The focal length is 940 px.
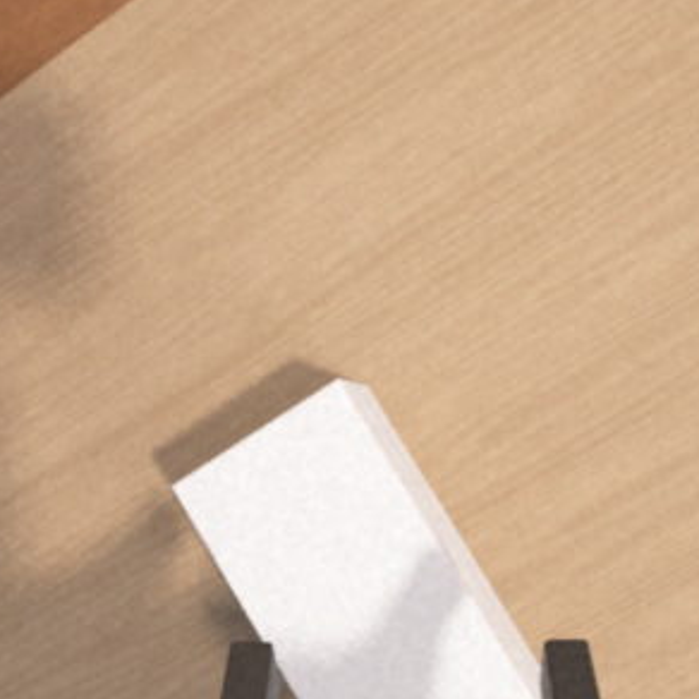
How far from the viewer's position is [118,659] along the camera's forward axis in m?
0.252

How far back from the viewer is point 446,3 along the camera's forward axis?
0.249 metres

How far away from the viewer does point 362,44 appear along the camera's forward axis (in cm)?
25.2

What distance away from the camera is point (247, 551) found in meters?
0.208

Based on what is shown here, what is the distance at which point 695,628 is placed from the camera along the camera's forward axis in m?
0.224

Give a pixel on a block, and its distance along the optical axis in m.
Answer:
(367, 597), 0.202 m

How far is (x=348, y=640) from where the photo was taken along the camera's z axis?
7.95 inches
